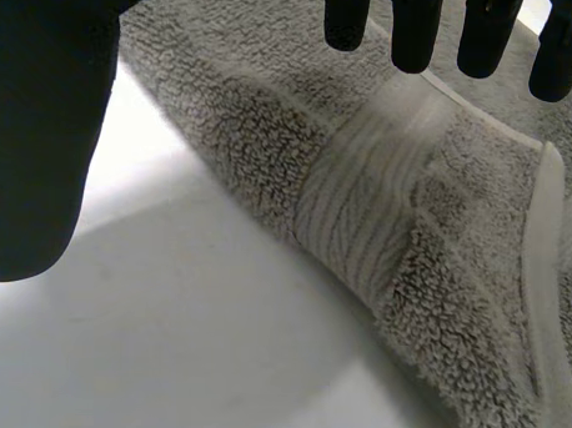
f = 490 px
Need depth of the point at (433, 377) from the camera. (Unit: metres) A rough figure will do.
Looks like 0.12 metres.
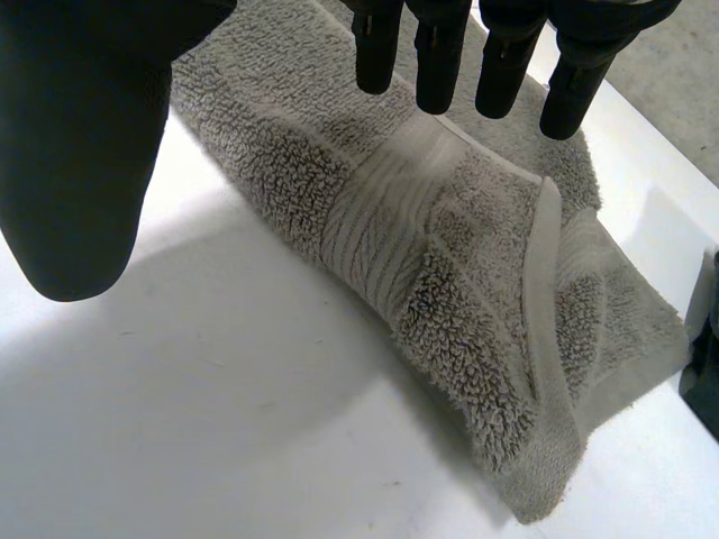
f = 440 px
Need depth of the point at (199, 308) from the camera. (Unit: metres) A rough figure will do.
Looks like 0.13 metres.
